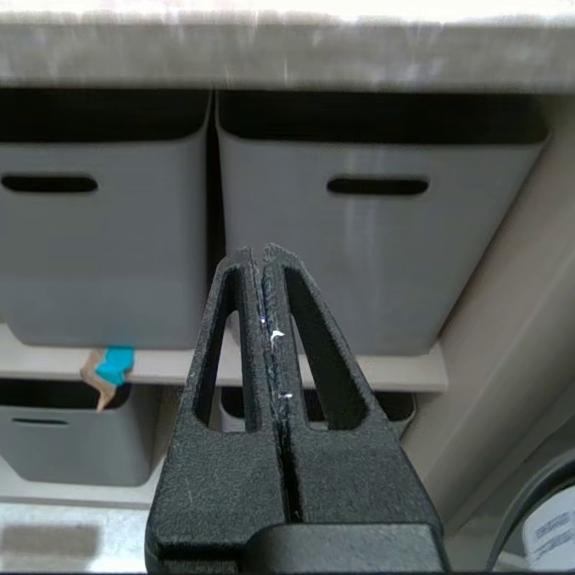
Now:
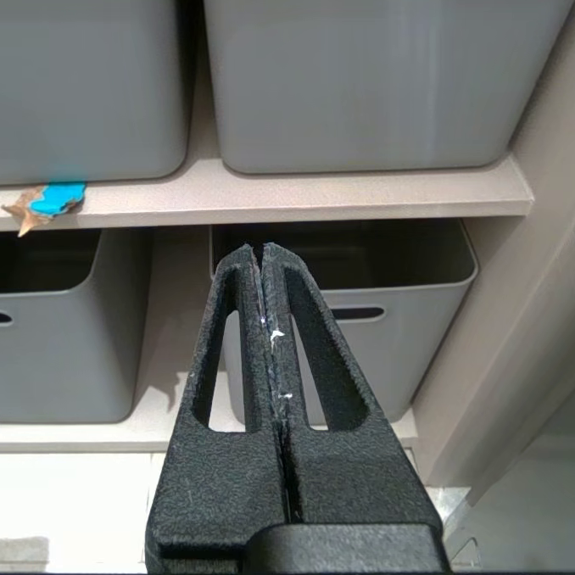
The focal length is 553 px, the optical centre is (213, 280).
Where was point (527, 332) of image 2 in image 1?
[444, 467]
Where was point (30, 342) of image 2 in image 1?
[78, 435]
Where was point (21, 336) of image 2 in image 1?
[73, 433]
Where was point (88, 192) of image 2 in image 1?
[136, 356]
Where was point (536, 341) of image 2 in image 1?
[450, 473]
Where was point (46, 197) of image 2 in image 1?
[107, 359]
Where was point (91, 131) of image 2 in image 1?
[143, 324]
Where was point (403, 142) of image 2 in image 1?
[358, 342]
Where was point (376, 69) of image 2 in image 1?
[340, 307]
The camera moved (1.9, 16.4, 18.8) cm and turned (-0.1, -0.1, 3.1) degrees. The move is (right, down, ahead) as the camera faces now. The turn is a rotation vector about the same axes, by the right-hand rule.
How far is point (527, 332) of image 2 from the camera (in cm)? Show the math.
Same point in image 1: (444, 467)
Lens distortion: small
Corrected for the turn = (444, 467) rotated by (0.1, 0.1, -3.1) degrees = (455, 453)
Shift in y = 453 - 332 = 121 px
Pixels from centre = 453 - 280 = 173 px
Depth = (focal length * move down - pixels from centre * move ahead) / shift = (553 * 16.4 - 173 * 18.8) / 121 = (9069.2 - 3252.4) / 121 = 5816.8 / 121 = 48.1 cm
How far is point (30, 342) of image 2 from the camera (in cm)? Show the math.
Same point in image 1: (78, 435)
Lens distortion: small
Corrected for the turn = (78, 435) rotated by (0.1, 0.1, -3.1) degrees = (88, 441)
Shift in y = 441 - 342 = 99 px
Pixels from centre = 441 - 280 = 161 px
Depth = (focal length * move down - pixels from centre * move ahead) / shift = (553 * 16.4 - 161 * 18.8) / 99 = (9069.2 - 3026.8) / 99 = 6042.4 / 99 = 61.0 cm
